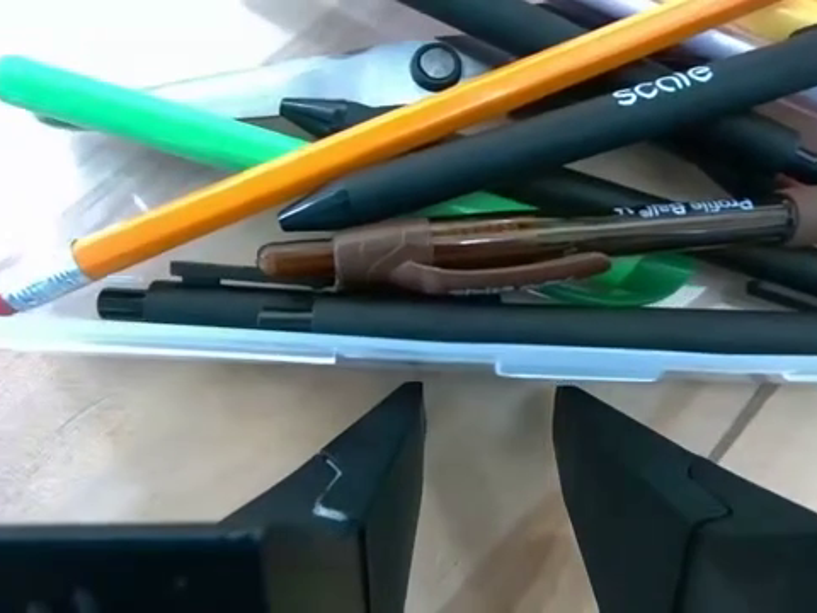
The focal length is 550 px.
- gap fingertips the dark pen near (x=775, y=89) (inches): 2.9
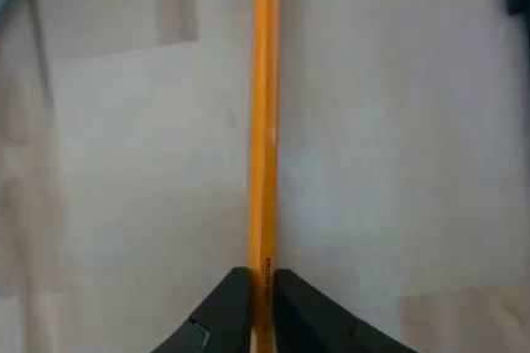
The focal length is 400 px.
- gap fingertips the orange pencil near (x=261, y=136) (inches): 1.6
